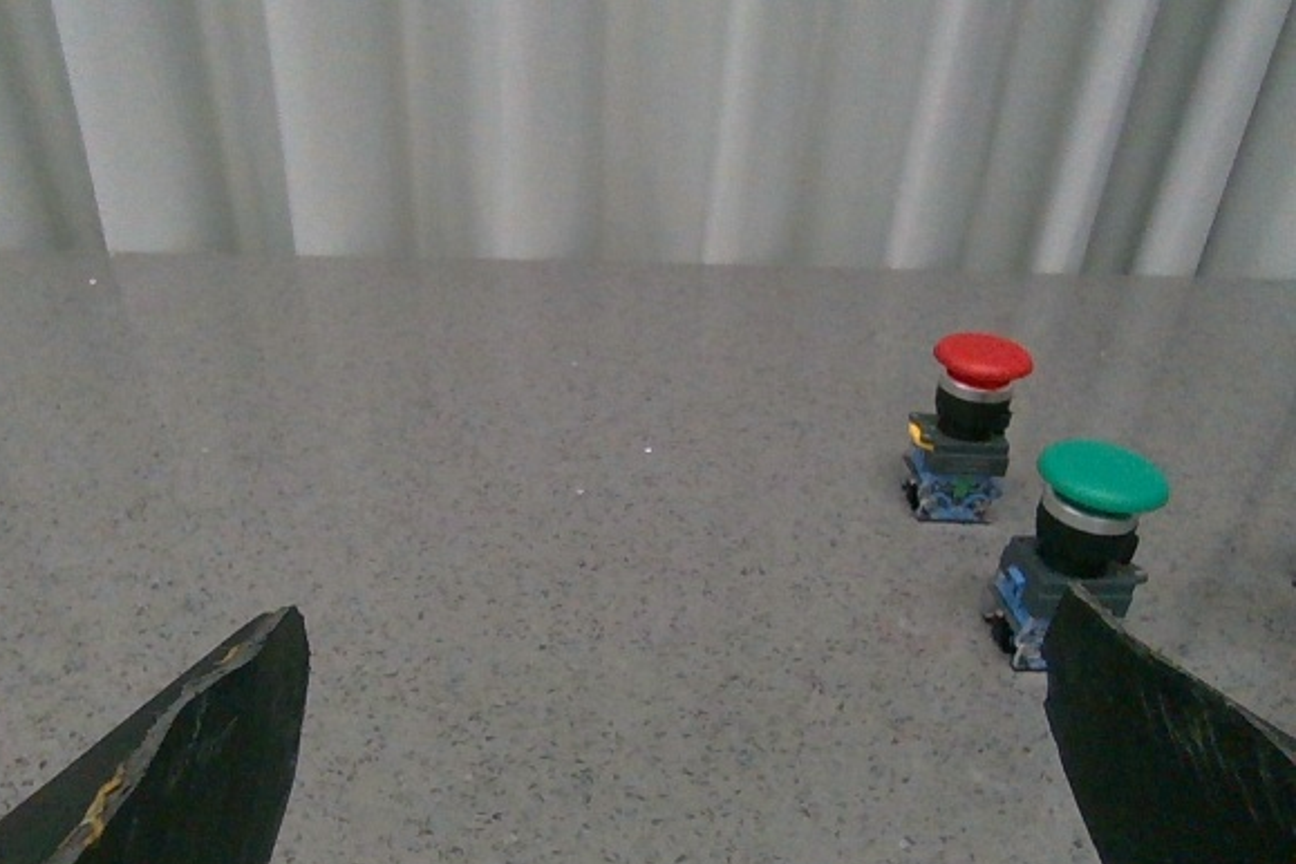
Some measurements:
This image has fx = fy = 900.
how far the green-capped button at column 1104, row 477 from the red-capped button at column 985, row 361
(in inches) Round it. Roughly 3 inches
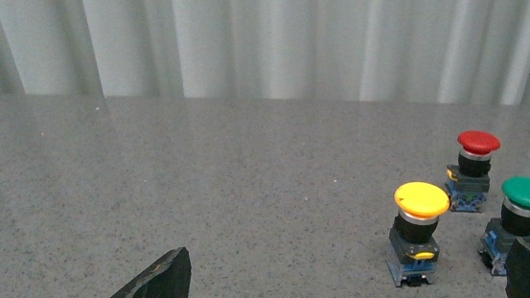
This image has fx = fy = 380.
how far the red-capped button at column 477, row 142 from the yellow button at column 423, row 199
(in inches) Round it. Roughly 5 inches
